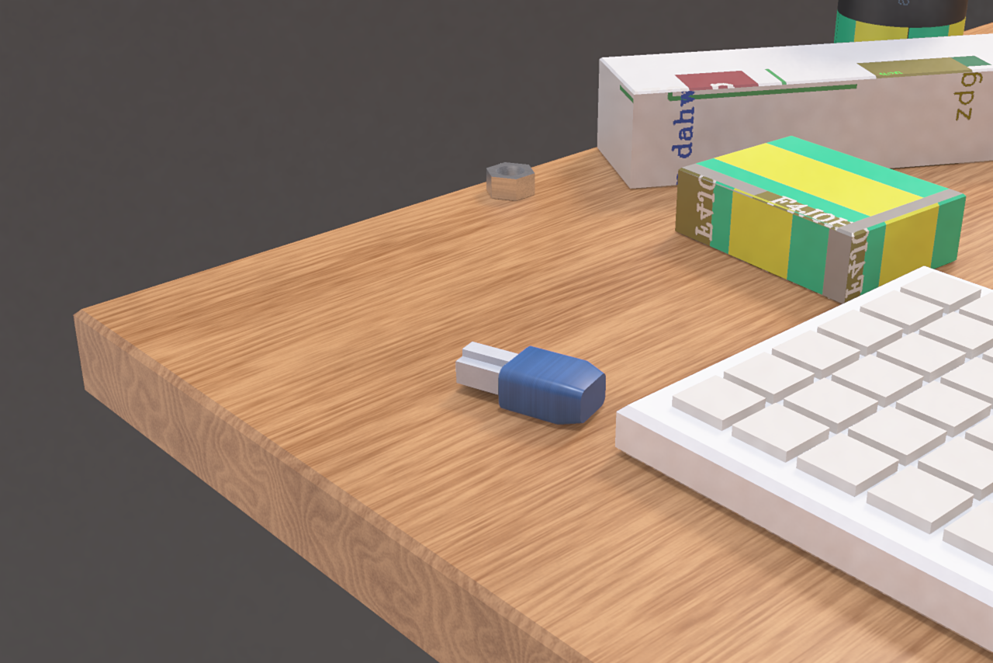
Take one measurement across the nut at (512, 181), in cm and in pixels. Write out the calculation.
Physical size ≈ 1.7 cm
Edges: (486, 181), (534, 181)
Size in the image = 534 − 486 = 48 px
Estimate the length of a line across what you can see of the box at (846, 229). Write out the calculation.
Physical size ≈ 9.1 cm
Edges: (678, 173), (947, 263)
Size in the image = √((947 − 678)² + (263 − 173)²) = 284 px
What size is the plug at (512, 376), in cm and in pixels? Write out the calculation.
Physical size ≈ 4.1 cm
Edges: (455, 361), (604, 401)
Size in the image = √((604 − 455)² + (401 − 361)²) = 154 px
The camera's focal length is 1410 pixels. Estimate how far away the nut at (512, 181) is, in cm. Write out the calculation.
Depth = focal length × physical size / size in the image = 1410 × 1.7 / 48 = 49.9 cm
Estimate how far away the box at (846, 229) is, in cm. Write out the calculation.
Depth = focal length × physical size / size in the image = 1410 × 9.1 / 284 = 45.2 cm
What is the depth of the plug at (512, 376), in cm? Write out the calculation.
Depth = focal length × physical size / size in the image = 1410 × 4.1 / 154 = 37.5 cm
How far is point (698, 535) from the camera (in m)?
0.32
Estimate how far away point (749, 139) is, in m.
0.52
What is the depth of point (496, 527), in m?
0.32
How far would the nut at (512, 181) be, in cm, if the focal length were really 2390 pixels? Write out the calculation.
Depth = focal length × physical size / size in the image = 2390 × 1.7 / 48 = 84.6 cm
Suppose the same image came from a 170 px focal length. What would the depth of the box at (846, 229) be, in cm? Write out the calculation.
Depth = focal length × physical size / size in the image = 170 × 9.1 / 284 = 5.4 cm
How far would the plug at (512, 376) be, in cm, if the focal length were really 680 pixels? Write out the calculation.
Depth = focal length × physical size / size in the image = 680 × 4.1 / 154 = 18.1 cm
